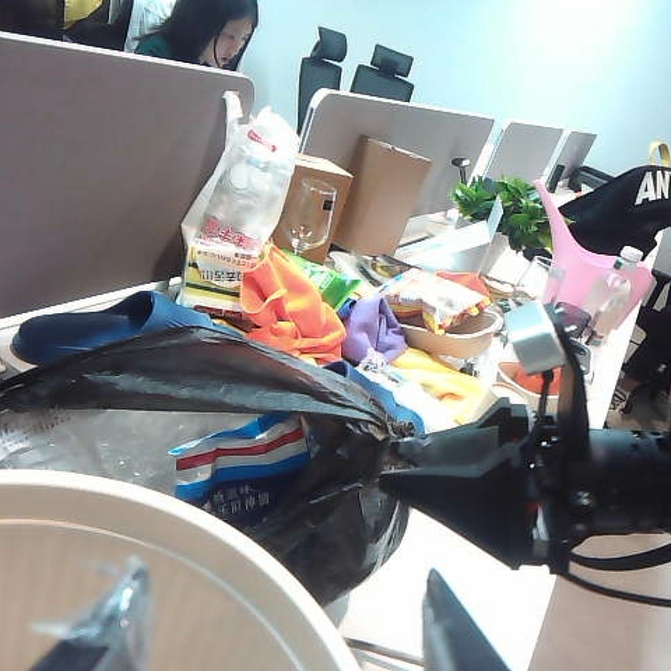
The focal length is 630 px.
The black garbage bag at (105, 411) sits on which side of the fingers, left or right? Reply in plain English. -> I'm going with left.
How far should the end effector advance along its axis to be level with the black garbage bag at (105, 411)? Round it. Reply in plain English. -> That'd be 27 centimeters.
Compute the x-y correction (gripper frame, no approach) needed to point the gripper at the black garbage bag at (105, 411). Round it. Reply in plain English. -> It's 15 centimeters to the left and 16 centimeters down in the gripper's frame.
